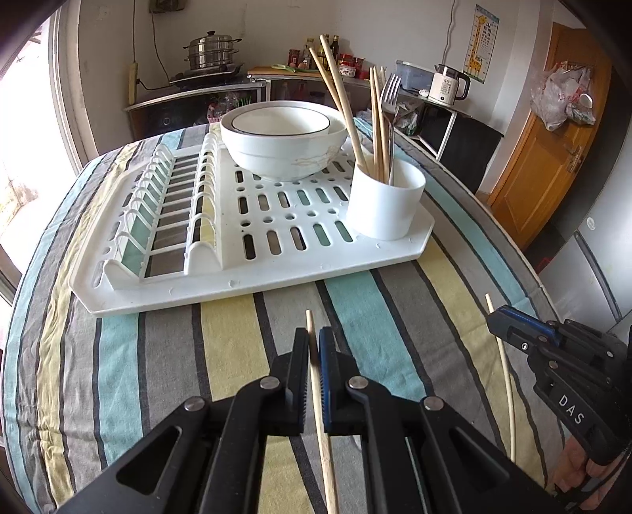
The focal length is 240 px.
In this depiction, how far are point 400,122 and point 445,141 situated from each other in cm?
34.7

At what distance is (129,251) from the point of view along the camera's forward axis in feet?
0.625

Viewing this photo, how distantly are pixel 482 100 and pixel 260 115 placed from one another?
6.637 feet

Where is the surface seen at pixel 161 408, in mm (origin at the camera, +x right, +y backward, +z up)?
(-107, -118, -102)

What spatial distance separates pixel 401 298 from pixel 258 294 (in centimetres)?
12.1

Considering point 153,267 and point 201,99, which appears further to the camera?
point 201,99

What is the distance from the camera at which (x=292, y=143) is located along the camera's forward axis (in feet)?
0.713

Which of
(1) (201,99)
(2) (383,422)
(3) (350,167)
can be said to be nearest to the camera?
(2) (383,422)

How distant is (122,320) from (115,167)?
347 millimetres

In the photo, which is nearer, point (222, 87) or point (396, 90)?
point (396, 90)

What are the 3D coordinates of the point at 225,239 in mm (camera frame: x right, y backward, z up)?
(-84, -214, 17)

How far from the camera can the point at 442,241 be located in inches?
10.26

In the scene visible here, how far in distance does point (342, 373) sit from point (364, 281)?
0.433 ft

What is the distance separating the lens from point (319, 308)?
0.612ft

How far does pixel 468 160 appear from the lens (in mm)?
1526

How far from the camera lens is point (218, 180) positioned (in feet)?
0.902

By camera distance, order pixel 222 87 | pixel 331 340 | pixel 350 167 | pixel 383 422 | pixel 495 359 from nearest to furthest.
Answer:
1. pixel 383 422
2. pixel 331 340
3. pixel 495 359
4. pixel 350 167
5. pixel 222 87

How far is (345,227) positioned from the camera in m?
0.241

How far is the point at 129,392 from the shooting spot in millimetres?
118

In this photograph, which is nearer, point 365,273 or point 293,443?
point 293,443

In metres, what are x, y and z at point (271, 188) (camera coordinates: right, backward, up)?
(-0.053, -0.278, 0.082)

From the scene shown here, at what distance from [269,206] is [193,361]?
0.172 m

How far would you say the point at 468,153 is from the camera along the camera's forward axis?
58.28 inches
